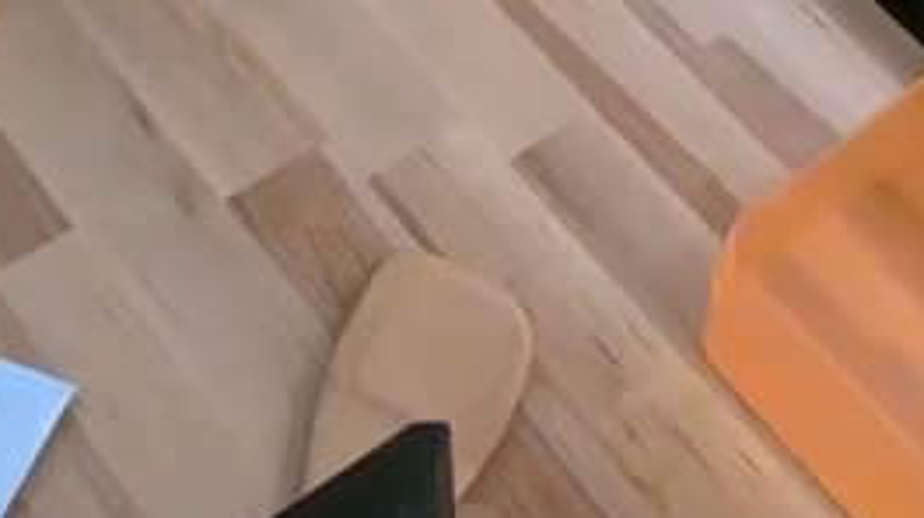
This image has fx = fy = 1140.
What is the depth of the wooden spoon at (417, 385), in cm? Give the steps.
Physical size: about 6.1 cm
Opposite edges: (334, 361), (512, 413)
Apparent size = sqrt((512 - 334)^2 + (413 - 361)^2) = 185 px
Depth = focal length * physical size / apparent size = 1140 * 6.1 / 185 = 37.6 cm
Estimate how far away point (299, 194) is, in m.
0.40
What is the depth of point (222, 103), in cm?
40.8
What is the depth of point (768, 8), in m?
0.48
